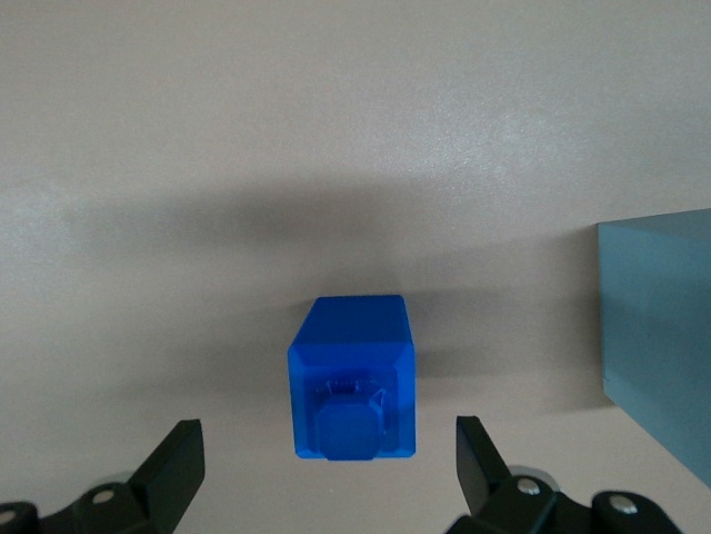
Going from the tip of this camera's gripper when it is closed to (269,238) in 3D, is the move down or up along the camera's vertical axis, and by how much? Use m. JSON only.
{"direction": "up", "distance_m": 0.068}

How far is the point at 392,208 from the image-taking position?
0.214 meters

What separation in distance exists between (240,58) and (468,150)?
118mm

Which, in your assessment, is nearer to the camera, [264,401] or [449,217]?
[449,217]

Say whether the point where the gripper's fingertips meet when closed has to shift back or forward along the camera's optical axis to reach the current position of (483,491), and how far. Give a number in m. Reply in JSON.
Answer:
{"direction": "back", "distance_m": 0.050}

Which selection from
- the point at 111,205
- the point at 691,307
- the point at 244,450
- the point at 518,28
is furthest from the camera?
the point at 244,450

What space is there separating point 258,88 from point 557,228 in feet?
0.532

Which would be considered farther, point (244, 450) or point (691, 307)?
point (244, 450)

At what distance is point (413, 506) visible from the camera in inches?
9.51

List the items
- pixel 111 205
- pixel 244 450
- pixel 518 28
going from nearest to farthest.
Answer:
pixel 518 28, pixel 111 205, pixel 244 450

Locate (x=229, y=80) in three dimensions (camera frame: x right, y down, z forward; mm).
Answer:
(-64, -91, 206)

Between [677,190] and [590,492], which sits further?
[590,492]

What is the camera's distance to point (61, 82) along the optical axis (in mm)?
209

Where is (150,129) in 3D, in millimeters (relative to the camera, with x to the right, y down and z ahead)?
(-104, -69, 212)

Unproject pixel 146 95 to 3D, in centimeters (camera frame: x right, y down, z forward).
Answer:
(-10.5, -8.5, 20.9)

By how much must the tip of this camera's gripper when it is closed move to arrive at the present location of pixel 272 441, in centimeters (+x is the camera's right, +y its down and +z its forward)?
(-3.9, 4.3, 8.3)

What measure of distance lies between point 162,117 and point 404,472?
227mm

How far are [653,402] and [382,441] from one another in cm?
11.6

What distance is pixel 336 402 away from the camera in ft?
0.465

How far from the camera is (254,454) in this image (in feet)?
0.787

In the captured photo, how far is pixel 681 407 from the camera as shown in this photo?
0.159 m

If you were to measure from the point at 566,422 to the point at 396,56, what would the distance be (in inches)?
8.19

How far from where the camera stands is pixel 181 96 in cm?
20.8

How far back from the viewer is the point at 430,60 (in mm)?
201

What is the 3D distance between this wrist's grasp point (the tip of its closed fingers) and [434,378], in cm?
8.9

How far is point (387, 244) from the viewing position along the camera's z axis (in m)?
0.217

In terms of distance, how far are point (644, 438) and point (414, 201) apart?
0.586 ft
